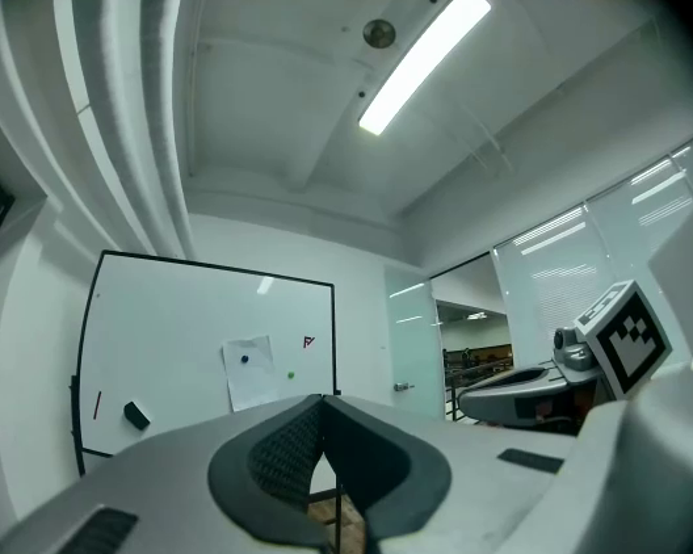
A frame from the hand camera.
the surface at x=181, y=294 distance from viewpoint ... 26.8 inches
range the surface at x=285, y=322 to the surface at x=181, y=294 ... 19.4 inches
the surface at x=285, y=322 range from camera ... 35.6 inches
